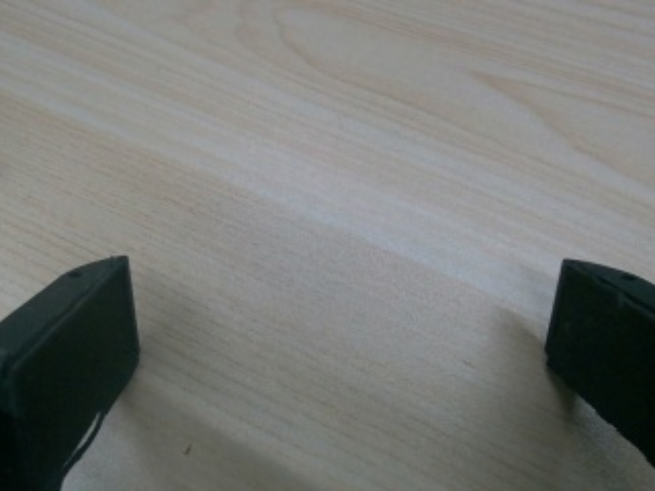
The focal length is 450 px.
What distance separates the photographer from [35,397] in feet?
0.180

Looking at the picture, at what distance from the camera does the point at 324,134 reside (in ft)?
0.413

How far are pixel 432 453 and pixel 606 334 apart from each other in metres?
0.039

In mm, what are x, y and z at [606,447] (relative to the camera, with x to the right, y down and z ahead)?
(56, 40, 92)

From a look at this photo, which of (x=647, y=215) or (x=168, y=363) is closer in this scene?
(x=168, y=363)

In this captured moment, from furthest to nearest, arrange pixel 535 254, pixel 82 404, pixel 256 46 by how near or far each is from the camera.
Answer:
pixel 256 46, pixel 535 254, pixel 82 404

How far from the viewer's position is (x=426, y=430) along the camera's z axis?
91 millimetres

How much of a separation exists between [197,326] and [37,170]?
0.065 metres

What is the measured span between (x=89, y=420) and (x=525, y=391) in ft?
0.275

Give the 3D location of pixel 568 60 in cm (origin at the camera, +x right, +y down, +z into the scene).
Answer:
(7.6, -5.9, 14.5)

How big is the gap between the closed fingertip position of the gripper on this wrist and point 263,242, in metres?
0.020

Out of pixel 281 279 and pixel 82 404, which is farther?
pixel 281 279

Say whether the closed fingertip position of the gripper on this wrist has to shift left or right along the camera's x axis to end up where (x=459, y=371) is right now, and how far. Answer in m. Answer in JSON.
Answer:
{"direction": "right", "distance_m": 0.026}

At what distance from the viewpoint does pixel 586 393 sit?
0.079 meters

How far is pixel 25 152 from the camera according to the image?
0.118 meters

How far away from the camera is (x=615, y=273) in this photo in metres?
0.077

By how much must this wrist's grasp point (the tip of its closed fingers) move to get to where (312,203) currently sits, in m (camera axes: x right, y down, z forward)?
(-0.006, -0.017, 0.002)

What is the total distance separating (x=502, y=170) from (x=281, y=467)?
0.303 feet

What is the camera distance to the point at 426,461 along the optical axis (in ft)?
0.290

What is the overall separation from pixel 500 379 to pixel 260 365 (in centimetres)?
5.1

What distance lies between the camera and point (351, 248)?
0.109 m

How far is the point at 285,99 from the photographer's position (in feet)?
0.431

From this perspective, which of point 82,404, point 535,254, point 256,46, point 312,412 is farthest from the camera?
point 256,46

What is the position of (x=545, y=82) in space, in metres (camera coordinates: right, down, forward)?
(0.066, -0.050, 0.140)

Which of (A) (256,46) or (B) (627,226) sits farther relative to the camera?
(A) (256,46)

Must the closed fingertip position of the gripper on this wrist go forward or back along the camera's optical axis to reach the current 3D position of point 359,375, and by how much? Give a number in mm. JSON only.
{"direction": "back", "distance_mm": 17}
